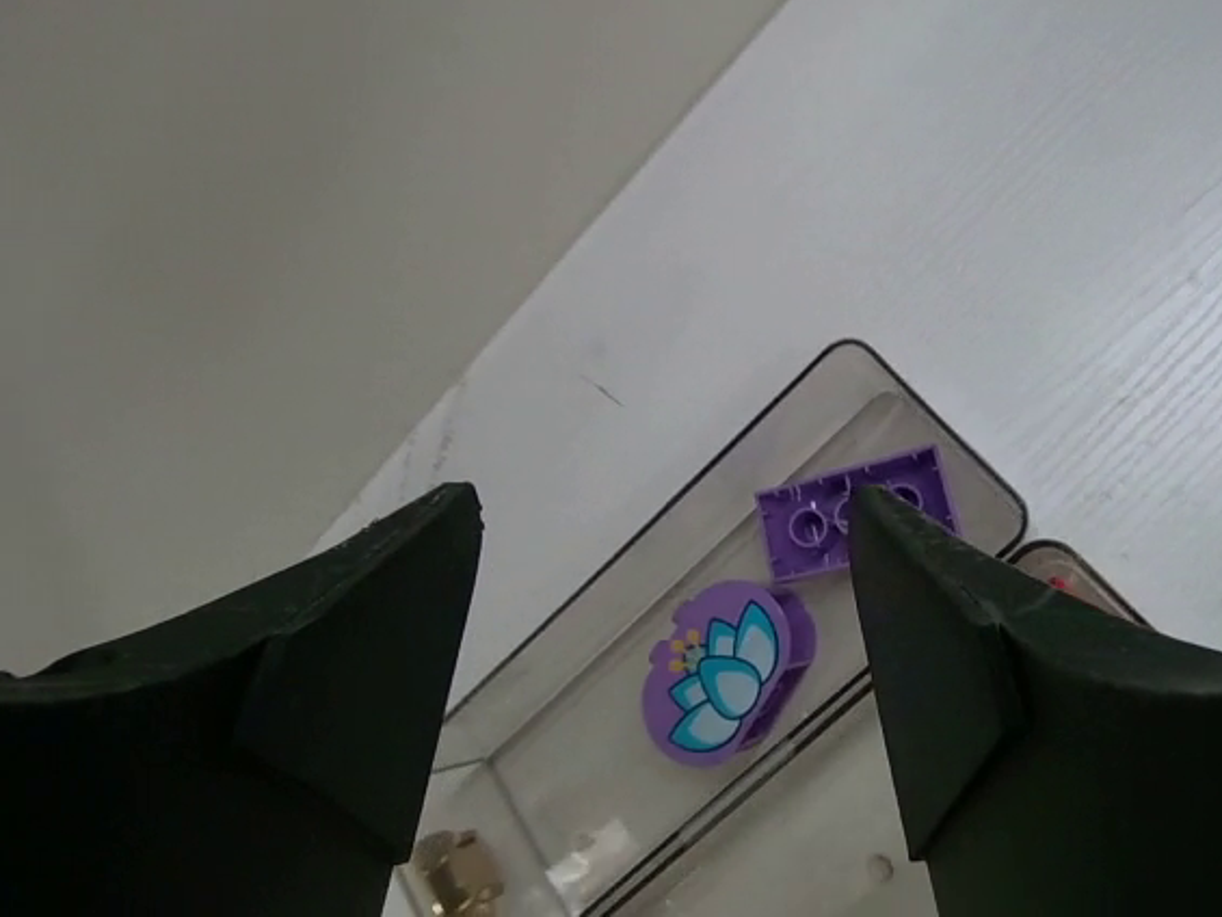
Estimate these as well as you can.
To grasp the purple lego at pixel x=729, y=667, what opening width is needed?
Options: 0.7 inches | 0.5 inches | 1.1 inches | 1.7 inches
1.7 inches
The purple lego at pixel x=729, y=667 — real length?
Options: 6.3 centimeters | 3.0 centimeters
6.3 centimeters
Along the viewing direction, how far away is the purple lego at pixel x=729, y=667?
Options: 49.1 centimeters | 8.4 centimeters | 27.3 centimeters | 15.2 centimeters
27.3 centimeters
